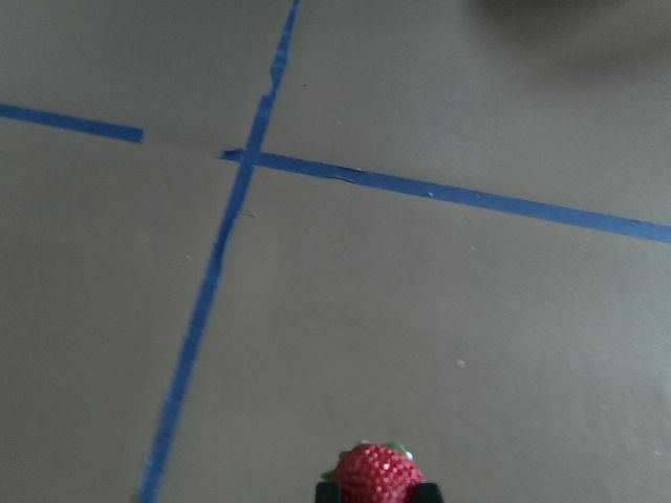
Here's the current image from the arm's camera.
farther from camera (the surface at <42, 217> vs the surface at <291, 403>):
The surface at <42, 217>.
the surface at <587, 56> depth:
12.2 inches.
the surface at <104, 195> / the surface at <277, 220> distance:
4.3 inches.
depth at the surface at <169, 63>:
12.9 inches.
